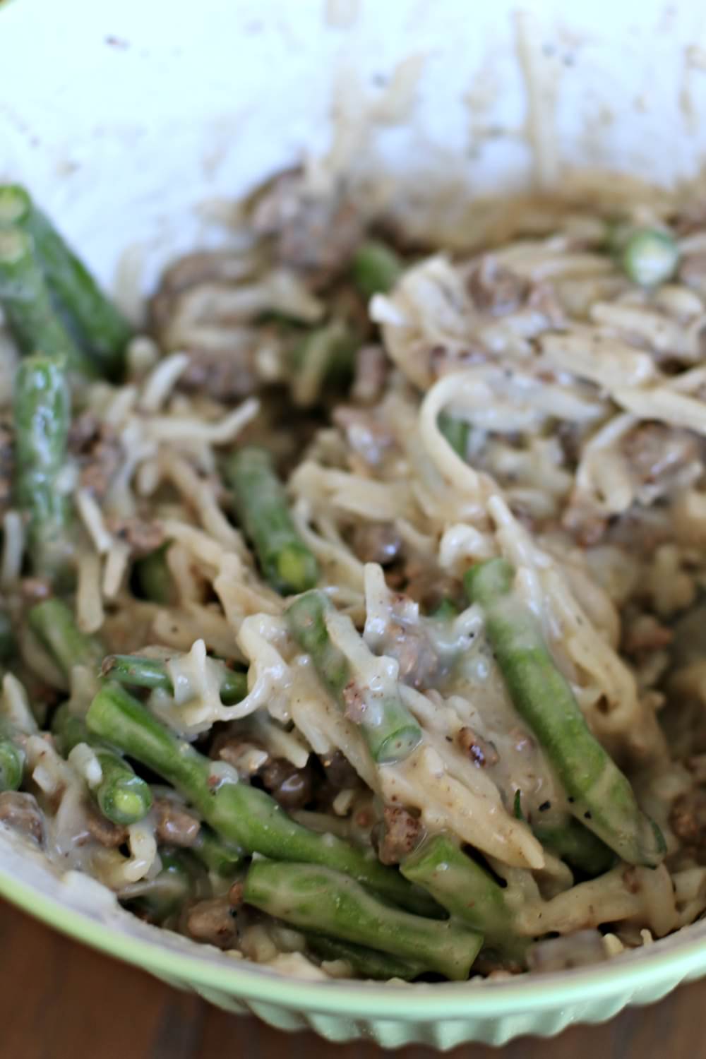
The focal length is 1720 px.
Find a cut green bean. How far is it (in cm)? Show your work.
Pixel: (236, 798)
Edges: (90, 707), (433, 913)
Apparent size = √((433 − 90)² + (913 − 707)²) = 400 px
True size ≈ 6.0 cm
Distance = focal length × true size ÷ apparent size = 1720 × 6.0 ÷ 400 = 25.8 cm
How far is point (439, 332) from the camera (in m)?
0.32
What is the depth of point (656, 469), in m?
0.30
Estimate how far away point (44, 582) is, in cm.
29.5
